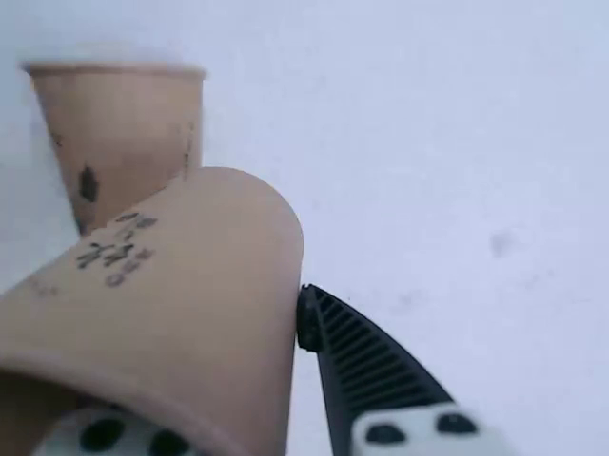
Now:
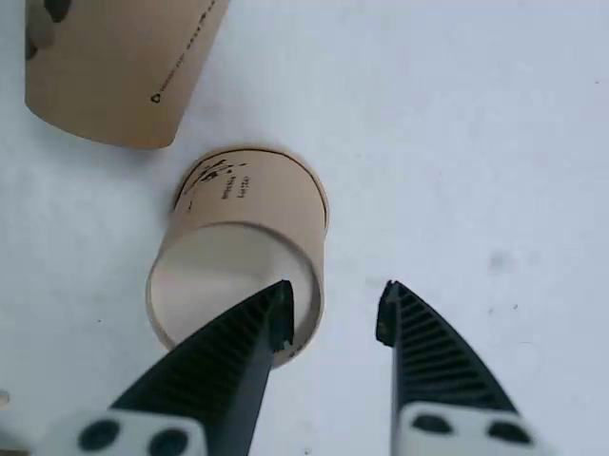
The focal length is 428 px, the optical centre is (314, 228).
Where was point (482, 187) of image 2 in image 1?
[469, 193]
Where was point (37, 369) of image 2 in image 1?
out of view
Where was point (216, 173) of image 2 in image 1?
moved
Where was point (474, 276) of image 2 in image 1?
[497, 272]
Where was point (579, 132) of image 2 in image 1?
[531, 117]
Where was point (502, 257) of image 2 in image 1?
[515, 246]
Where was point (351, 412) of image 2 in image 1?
hidden
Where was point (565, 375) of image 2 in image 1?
out of view
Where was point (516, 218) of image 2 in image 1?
[510, 208]
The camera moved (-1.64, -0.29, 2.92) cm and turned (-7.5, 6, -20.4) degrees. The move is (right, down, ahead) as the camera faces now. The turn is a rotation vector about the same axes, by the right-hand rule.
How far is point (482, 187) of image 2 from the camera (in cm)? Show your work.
In image 1: (469, 193)
Lens distortion: small
Corrected for the turn = (469, 193) rotated by (7.5, -6, 20.4) degrees = (434, 187)
Parallax in x = 434 - 482 = -48 px
Pixels from centre = 434 - 314 = 120 px
Depth = (focal length × move right - pixels from centre × move ahead) / parallax = (428 × (-1.64) - 120 × 2.92) / (-48) = (-701.92 - 350.4) / (-48) = -1052.32 / (-48) = 21.9 cm
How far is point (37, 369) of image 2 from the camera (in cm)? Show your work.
In image 1: out of view, so can't triangulate
Depth ≈ 23.2 cm
